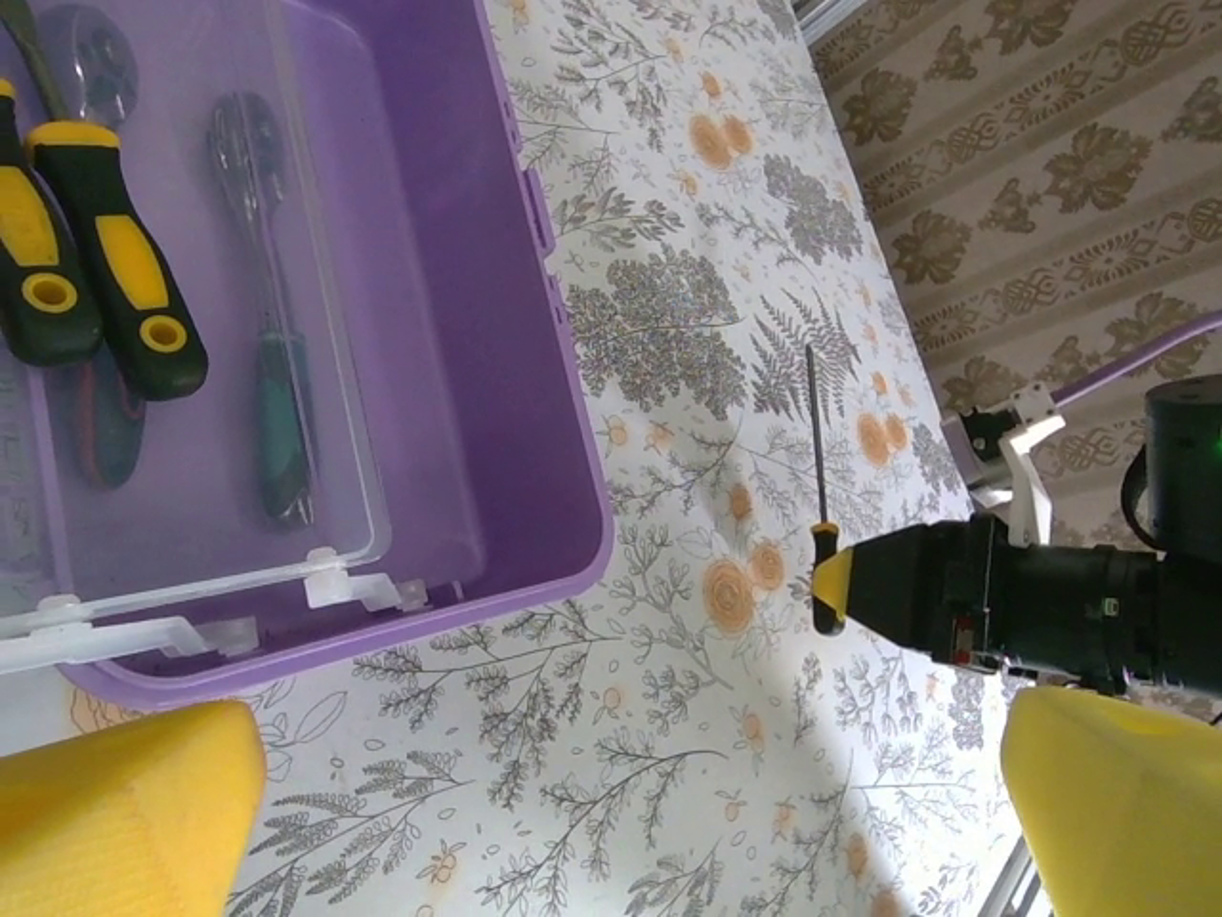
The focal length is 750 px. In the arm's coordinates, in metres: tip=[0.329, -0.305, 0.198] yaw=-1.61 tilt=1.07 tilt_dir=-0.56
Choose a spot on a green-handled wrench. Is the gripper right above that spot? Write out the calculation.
Green-handled wrench: pixel (277, 383)
Where the gripper would land: (219, 764)
Offset right in the image ~ -0.010 m (measured in the arm's xy plane; from this camera angle, the point appears right of the landing spot)
Offset up in the image ~ 0.114 m
Image right, in the arm's axes = (cos(yaw), sin(yaw)) = (cos(-1.61), sin(-1.61)) = (-0.039, -0.999)
Image up, in the arm's axes = (-sin(yaw), cos(yaw)) = (0.999, -0.039)
Move = offset right * image right + offset up * image up = -0.010 * (-0.039, -0.999) + 0.114 * (0.999, -0.039) = (0.114, 0.006) m
New position = tip + move = (0.329, -0.305) + (0.114, 0.006) = (0.443, -0.299) m
Length of the move = sqrt(0.114**2 + 0.006**2) = 0.114 m
Lined up (within 0.02 m)? 0.114 >= 0.02, so no
